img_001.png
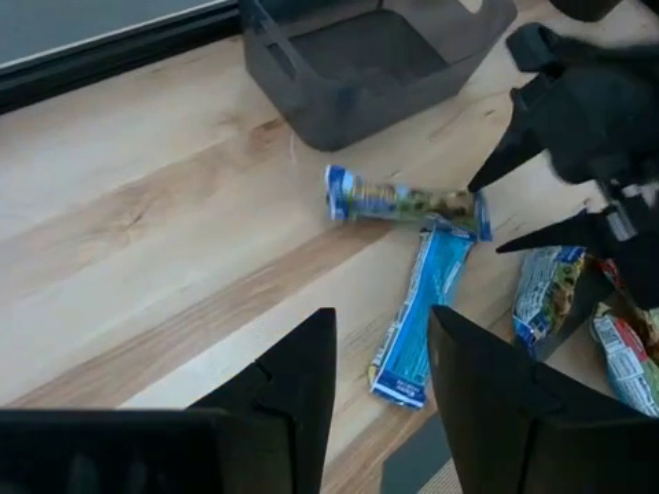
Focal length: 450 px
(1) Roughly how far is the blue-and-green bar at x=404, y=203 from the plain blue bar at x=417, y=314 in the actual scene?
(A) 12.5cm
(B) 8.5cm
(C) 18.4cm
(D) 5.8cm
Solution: B
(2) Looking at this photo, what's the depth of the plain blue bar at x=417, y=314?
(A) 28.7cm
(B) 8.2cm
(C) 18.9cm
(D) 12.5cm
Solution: A
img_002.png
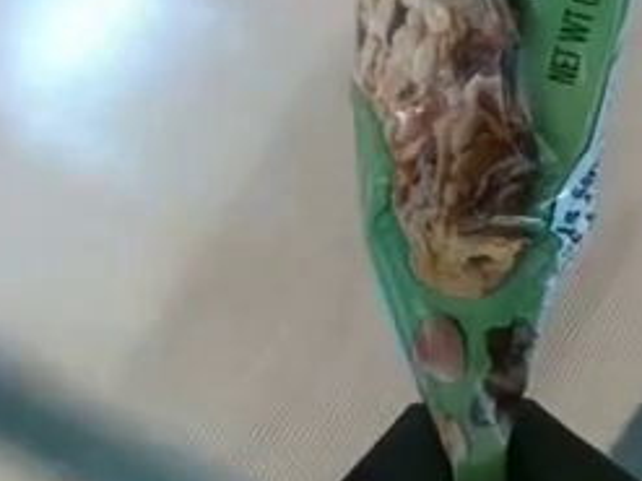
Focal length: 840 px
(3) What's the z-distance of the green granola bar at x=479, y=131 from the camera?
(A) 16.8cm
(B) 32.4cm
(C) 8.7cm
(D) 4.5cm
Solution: C
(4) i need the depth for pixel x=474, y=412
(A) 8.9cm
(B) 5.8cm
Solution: A
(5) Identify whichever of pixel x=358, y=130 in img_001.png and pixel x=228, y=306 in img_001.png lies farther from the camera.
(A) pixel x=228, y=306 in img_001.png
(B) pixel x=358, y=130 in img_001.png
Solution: B
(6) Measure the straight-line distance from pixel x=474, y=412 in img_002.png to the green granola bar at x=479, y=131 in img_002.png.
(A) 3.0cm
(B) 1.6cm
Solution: A
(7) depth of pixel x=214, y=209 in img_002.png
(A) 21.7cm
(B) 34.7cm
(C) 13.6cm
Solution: A
